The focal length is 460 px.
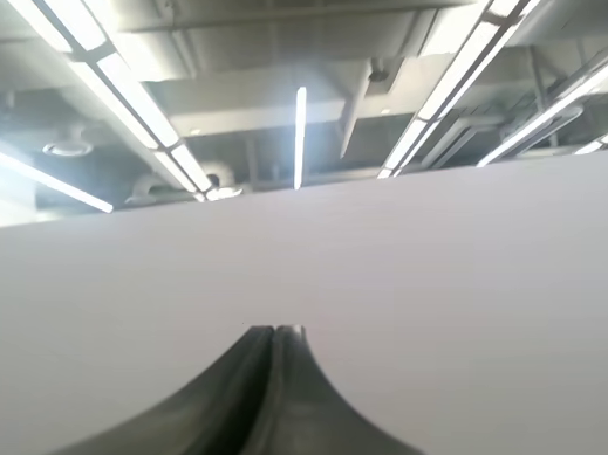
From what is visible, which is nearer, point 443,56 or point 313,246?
point 313,246

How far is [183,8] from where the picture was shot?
219.0 centimetres

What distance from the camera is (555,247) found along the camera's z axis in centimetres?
51.5

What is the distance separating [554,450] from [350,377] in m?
0.24

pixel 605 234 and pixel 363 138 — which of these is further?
pixel 363 138

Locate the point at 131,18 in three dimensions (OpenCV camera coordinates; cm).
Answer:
(-83.3, -101.8, 224.1)

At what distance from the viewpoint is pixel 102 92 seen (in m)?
2.51

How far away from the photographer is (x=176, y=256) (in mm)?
518

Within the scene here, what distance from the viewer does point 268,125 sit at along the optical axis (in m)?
4.32

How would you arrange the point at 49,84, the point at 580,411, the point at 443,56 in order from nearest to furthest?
the point at 580,411 → the point at 49,84 → the point at 443,56

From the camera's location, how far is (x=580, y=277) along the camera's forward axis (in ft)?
1.67

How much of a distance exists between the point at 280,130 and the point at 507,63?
2.25 m

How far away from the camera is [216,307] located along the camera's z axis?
1.667ft

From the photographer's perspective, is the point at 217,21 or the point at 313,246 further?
the point at 217,21

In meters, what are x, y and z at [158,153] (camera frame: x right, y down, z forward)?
(-1.090, -0.556, 3.486)

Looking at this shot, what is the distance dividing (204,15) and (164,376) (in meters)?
2.15

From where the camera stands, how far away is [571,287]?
0.51m

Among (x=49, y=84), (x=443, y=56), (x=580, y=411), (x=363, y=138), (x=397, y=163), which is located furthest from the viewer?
(x=363, y=138)

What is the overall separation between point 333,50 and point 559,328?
2477 mm

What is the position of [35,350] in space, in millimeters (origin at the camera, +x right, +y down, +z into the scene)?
(-290, 133, 504)

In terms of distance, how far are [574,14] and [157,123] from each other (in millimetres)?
2587

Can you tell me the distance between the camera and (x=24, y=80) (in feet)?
8.81

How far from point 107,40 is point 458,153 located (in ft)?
15.00
